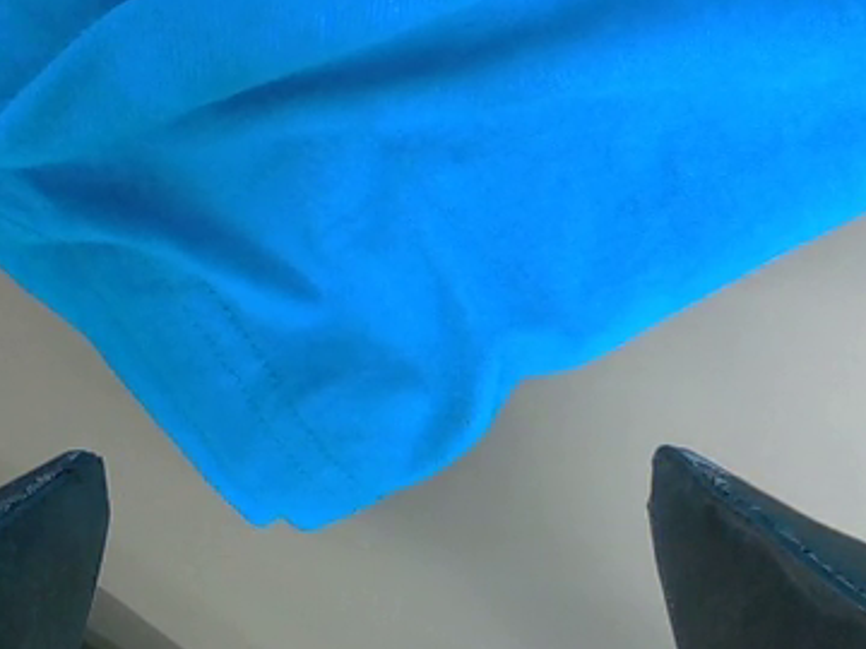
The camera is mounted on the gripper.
The remaining forward travel before the fingers are even with the blue cloth at (364, 92) is 2.1 inches.
